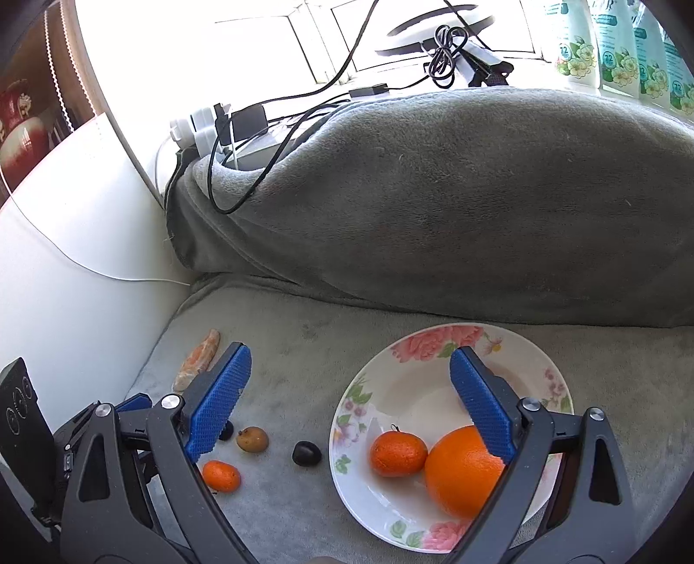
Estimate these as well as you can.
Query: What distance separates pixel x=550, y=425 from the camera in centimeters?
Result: Looking through the camera, pixel x=550, y=425 is about 5.2 cm away.
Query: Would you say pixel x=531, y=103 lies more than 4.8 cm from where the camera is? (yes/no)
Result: yes
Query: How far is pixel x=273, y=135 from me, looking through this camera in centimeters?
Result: From where the picture was taken, pixel x=273, y=135 is about 24.9 cm away.
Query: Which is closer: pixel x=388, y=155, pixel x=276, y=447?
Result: For pixel x=388, y=155 versus pixel x=276, y=447, closer to the camera is pixel x=388, y=155.
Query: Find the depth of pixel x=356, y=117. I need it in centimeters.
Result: Pixel x=356, y=117 has a depth from the camera of 14.6 cm.
